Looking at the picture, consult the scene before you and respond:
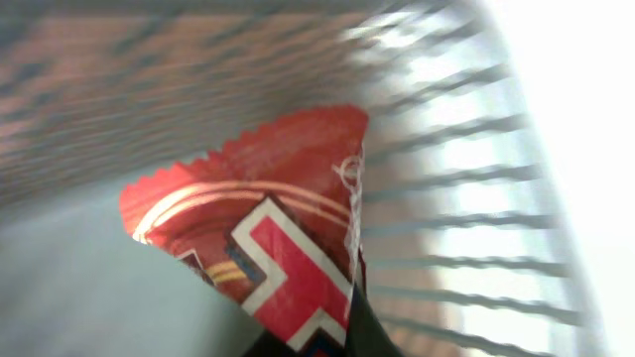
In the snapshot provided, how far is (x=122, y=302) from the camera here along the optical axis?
10.53 inches

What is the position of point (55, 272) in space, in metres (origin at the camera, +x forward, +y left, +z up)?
(0.248, 0.206, -0.072)

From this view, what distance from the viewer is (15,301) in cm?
23.2

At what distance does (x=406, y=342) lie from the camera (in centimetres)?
29.9

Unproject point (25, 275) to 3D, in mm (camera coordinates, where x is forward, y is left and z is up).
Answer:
(238, 219, -72)

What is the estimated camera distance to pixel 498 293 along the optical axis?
0.257m

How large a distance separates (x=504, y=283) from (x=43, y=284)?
357mm

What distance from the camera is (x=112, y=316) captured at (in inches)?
10.30

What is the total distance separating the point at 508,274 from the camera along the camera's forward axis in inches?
9.94

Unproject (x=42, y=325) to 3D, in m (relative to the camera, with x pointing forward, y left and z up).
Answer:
(0.238, 0.207, -0.109)

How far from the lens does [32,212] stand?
24.5 centimetres

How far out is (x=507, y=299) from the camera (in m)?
0.253

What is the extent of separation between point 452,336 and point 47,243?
33.9 cm

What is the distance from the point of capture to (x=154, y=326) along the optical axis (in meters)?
0.276

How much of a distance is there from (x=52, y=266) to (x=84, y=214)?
1.73 inches

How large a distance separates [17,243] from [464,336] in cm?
36.0
